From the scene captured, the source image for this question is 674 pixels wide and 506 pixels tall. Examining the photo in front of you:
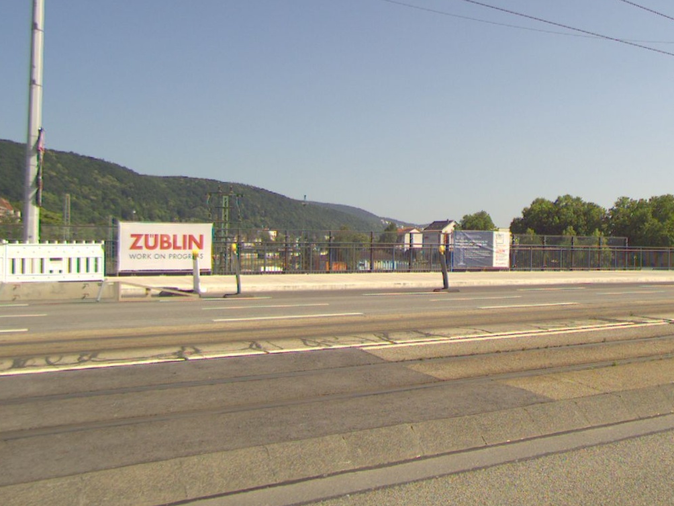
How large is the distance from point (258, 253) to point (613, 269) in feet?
55.8

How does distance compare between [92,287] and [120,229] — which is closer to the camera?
[92,287]

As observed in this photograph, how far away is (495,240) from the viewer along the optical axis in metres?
32.5

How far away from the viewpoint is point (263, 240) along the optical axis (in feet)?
92.2

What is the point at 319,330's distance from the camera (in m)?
8.97

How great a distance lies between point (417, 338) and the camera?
7837 mm

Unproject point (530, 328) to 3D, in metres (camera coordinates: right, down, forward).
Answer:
(2.58, 0.98, 8.58)

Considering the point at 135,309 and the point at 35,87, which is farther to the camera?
the point at 35,87

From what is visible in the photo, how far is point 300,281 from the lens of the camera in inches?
919

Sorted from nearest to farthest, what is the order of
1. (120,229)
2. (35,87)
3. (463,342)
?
(463,342) → (35,87) → (120,229)

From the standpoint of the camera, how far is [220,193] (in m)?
46.5

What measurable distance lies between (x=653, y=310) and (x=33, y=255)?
47.6ft

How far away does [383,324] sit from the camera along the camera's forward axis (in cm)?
963

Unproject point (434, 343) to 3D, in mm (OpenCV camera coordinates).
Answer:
(1176, 1041, 7851)

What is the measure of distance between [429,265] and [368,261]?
10.6 ft

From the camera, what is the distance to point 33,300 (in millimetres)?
17018

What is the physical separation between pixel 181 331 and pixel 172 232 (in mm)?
18232

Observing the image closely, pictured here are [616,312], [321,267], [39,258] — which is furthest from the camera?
[321,267]

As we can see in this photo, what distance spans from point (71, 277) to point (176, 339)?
10.5 metres

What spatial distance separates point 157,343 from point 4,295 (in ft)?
35.9

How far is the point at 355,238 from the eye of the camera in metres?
29.8

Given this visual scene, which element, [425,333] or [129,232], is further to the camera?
[129,232]

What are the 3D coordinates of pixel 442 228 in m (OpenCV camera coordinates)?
(5.14, -1.16, 31.59)
